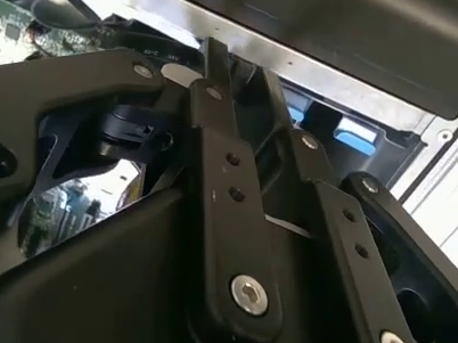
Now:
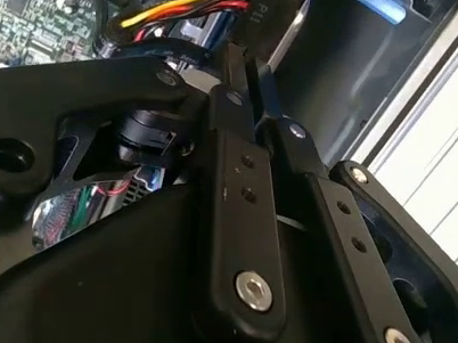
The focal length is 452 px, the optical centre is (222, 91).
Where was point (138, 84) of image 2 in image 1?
on the gripper
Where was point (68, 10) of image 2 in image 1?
hidden
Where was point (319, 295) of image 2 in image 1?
on the gripper
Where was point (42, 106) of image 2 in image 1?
on the gripper
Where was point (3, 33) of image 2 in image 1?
hidden
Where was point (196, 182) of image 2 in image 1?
on the gripper
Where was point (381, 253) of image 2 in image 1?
on the gripper
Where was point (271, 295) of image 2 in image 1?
on the gripper
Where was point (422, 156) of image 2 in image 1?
out of view
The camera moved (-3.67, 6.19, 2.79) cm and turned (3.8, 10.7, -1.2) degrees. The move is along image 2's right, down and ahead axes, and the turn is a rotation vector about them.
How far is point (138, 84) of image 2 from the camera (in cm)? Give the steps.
In image 1: it moves with the camera, so can't triangulate
Depth by eye: about 10.2 cm
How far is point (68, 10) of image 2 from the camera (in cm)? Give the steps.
In image 1: hidden, so can't triangulate
Depth by eye: about 29.1 cm
